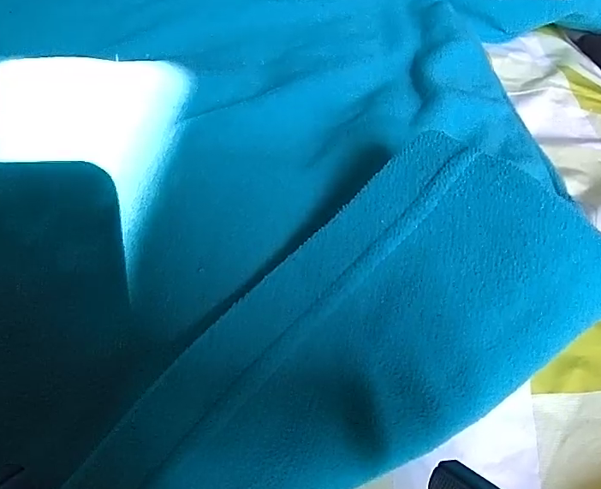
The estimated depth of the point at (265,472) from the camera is 16.7 cm.
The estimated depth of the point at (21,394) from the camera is 16.7 cm.
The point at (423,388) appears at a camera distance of 18.8 cm.
